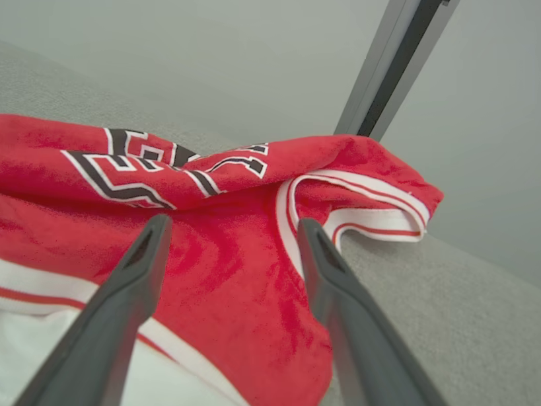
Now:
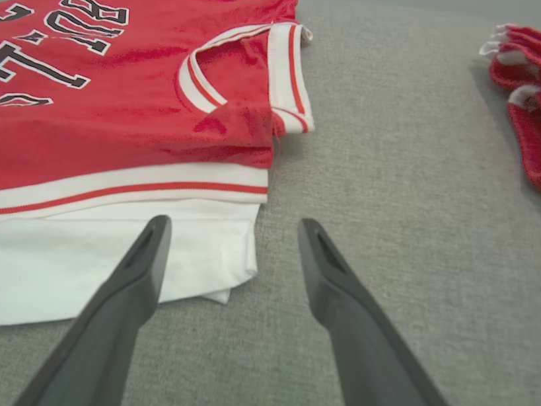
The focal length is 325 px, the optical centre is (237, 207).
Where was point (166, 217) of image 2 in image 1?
moved
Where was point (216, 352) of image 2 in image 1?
out of view
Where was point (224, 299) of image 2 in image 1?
out of view
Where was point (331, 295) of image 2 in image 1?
on the gripper
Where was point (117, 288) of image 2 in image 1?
on the gripper
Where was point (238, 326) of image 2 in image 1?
out of view
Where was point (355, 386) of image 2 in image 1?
on the gripper
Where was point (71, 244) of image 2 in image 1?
out of view
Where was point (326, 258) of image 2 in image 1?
on the gripper
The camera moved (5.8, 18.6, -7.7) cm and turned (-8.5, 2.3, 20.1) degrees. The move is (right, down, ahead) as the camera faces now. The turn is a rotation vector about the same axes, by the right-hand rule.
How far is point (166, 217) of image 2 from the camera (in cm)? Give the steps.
Same point in image 1: it moved, so can't triangulate
Depth by eye ≈ 10.2 cm
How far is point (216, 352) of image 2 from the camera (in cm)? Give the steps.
Same point in image 1: out of view, so can't triangulate
Depth by eye ≈ 12.4 cm
